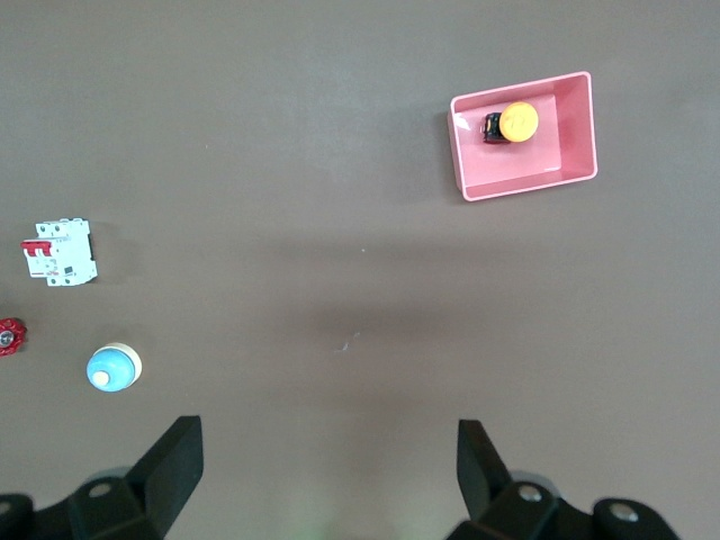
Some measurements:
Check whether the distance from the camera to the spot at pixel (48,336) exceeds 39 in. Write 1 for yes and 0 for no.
0
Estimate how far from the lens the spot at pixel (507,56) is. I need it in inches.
19.8
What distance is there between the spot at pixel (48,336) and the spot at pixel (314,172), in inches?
16.9
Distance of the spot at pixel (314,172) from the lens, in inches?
21.1
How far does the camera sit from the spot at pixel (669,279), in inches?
22.0
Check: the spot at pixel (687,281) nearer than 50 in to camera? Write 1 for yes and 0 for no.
1
